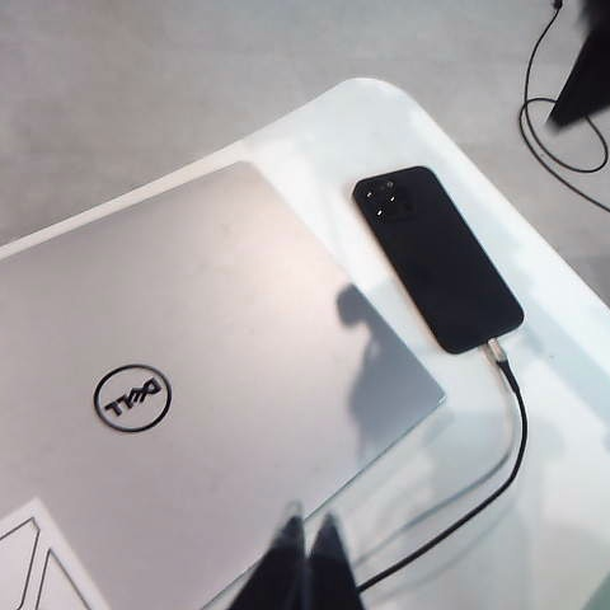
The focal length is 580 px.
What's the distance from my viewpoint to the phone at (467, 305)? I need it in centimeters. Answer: 44.0 cm
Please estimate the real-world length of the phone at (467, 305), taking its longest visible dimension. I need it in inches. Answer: 6.3 in
